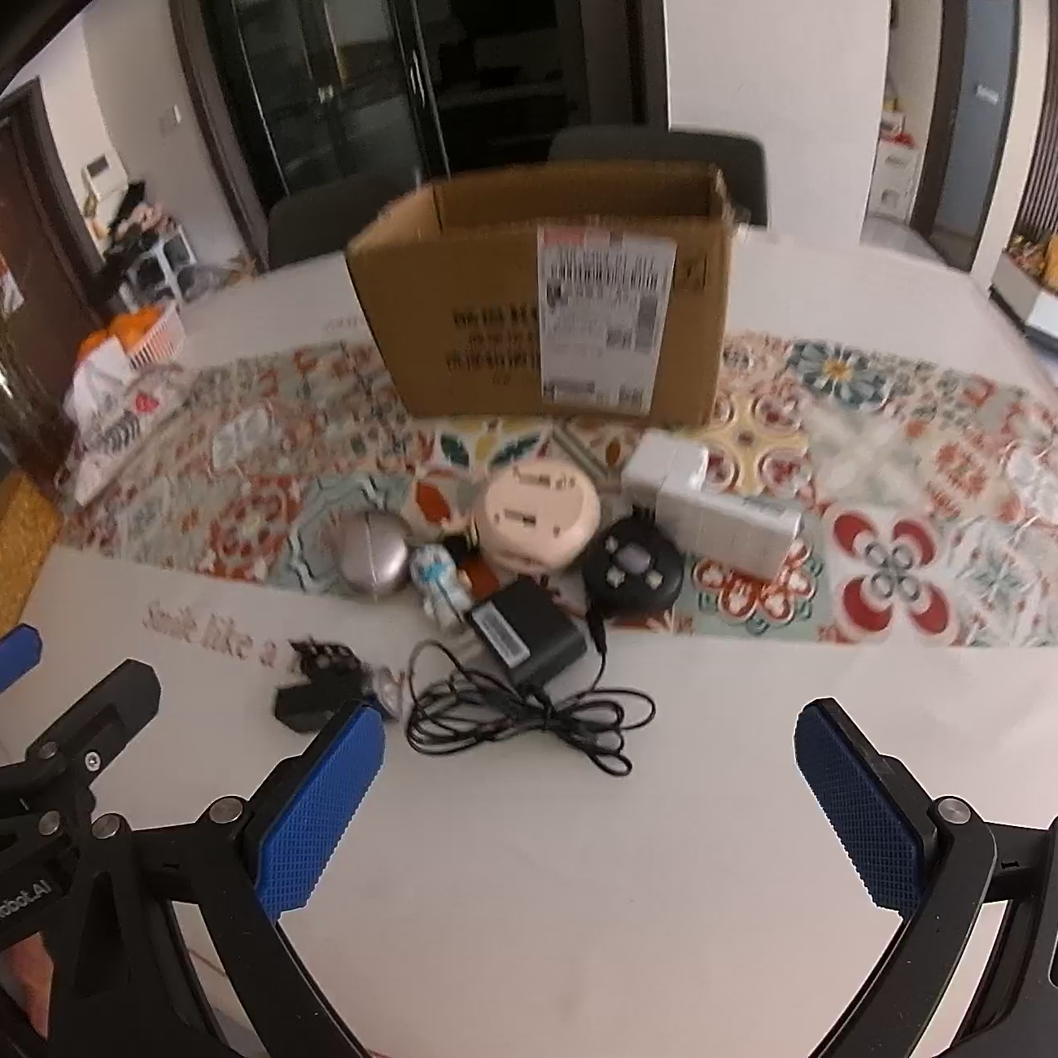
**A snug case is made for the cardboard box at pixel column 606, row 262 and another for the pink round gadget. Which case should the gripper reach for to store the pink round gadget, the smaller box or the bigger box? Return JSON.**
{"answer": "the smaller box"}

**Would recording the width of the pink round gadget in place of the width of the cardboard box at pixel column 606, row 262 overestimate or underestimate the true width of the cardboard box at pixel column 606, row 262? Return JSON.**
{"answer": "underestimate"}

